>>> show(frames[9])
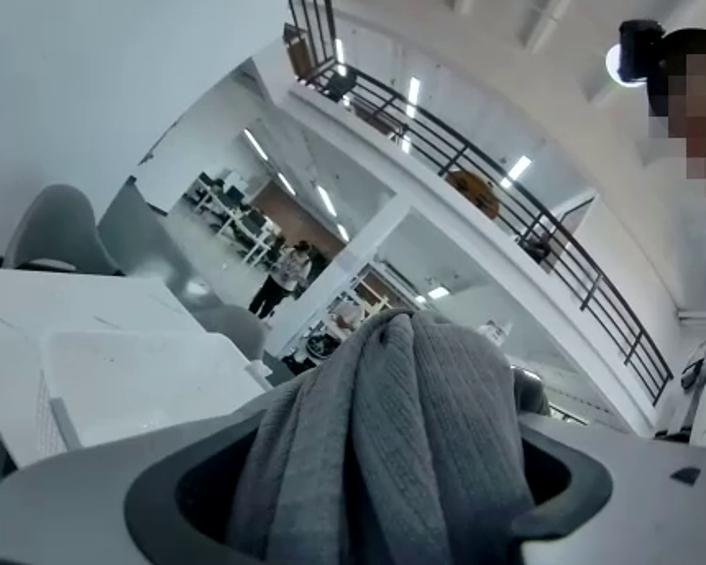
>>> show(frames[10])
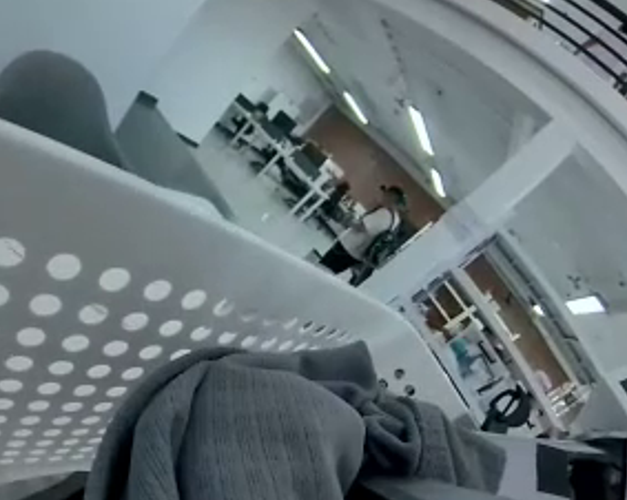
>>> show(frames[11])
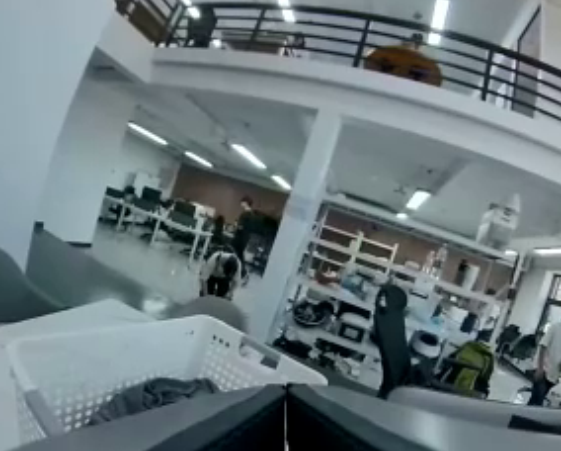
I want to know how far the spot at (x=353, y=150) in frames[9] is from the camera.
Approximately 286 cm

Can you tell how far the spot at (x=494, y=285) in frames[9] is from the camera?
Approximately 264 cm

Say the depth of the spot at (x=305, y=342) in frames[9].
Approximately 297 cm

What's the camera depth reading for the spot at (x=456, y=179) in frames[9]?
Approximately 307 cm

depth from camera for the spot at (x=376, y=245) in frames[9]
Approximately 273 cm

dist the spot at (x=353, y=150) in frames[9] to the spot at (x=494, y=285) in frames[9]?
Approximately 237 cm

